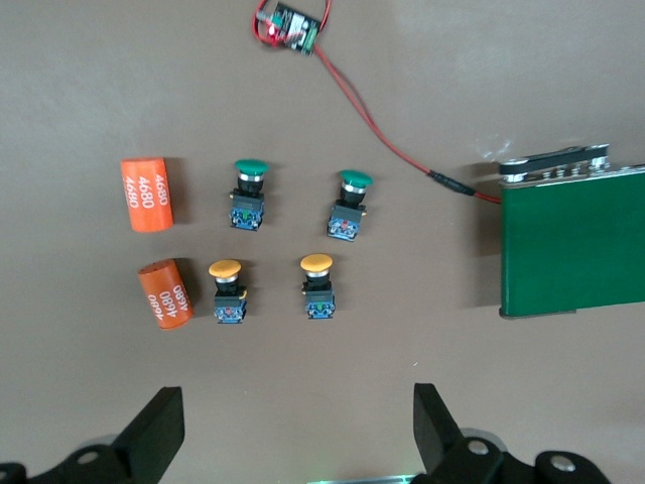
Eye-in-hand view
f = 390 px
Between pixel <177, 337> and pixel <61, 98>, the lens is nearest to pixel <61, 98>.
